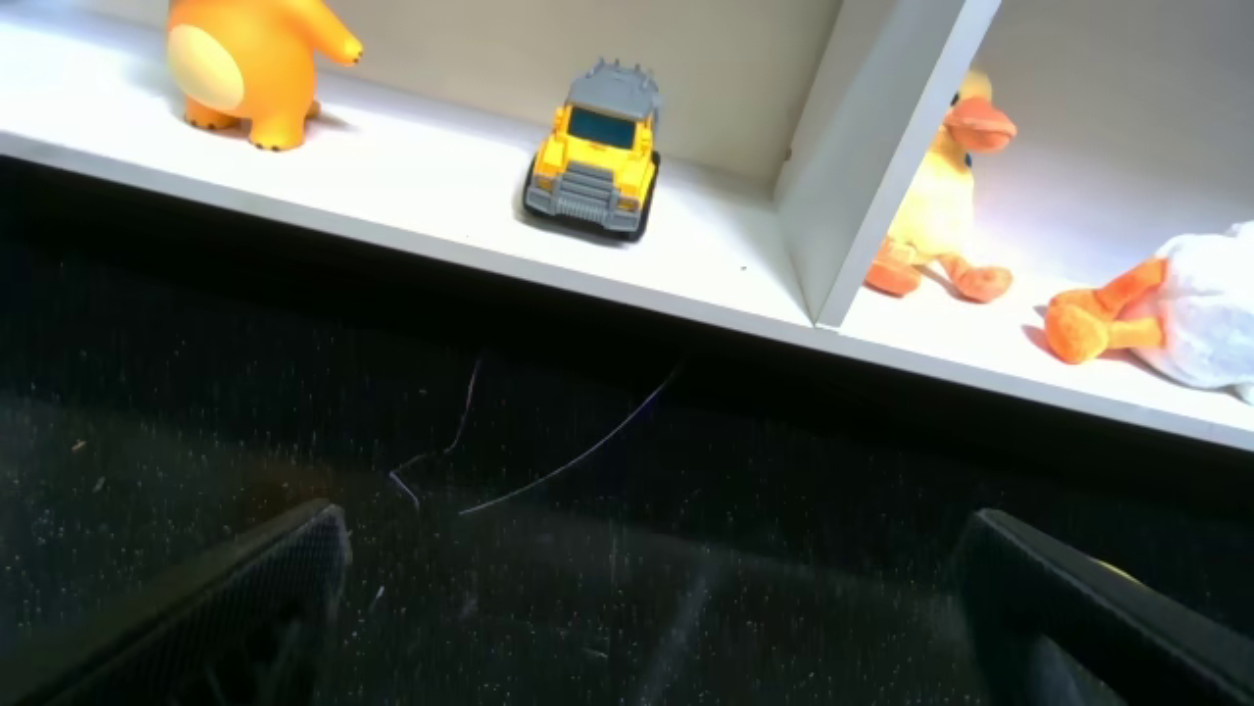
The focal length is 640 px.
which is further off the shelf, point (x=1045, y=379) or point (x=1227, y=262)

point (x=1227, y=262)

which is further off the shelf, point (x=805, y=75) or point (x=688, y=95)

point (x=805, y=75)

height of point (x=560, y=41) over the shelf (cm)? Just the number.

5.7

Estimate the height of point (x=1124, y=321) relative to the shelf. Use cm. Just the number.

2.3

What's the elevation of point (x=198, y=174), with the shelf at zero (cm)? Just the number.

0.0

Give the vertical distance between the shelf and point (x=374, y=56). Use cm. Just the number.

1.8

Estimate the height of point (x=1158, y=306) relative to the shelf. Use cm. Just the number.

3.7

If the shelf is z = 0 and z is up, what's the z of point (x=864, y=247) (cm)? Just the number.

4.2

